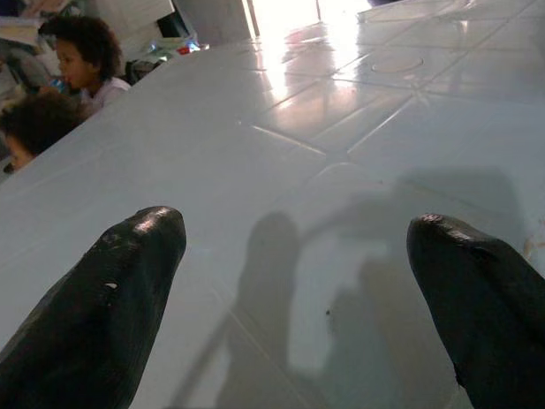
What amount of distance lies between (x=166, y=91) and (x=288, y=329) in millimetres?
458

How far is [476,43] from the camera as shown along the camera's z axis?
1.141ft

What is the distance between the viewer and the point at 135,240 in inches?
3.00

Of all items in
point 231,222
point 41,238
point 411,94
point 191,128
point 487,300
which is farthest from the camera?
point 191,128

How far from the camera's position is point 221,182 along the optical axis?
0.237 m

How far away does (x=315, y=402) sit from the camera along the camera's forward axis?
10.7cm

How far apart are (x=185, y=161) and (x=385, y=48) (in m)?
0.278

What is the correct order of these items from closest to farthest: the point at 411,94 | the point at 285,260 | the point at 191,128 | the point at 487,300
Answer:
the point at 487,300, the point at 285,260, the point at 411,94, the point at 191,128

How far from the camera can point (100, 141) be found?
39.1cm

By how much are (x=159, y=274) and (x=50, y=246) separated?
18.1cm

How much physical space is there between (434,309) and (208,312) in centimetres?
8.9

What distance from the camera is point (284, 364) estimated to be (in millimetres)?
119

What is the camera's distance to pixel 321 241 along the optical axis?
16.5 centimetres

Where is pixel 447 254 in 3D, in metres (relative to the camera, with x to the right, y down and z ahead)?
(0.040, 0.011, 0.081)

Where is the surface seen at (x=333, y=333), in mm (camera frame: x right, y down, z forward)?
(21, 45, 124)

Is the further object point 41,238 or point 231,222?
point 41,238

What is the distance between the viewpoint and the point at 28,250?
22.8cm

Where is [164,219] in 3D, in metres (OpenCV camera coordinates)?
(-0.028, 0.004, 0.092)

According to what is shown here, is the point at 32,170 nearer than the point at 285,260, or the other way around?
the point at 285,260

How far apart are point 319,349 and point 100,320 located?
81mm

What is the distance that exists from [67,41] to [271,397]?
1172 millimetres

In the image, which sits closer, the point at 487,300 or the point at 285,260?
the point at 487,300

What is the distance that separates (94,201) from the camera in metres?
0.264
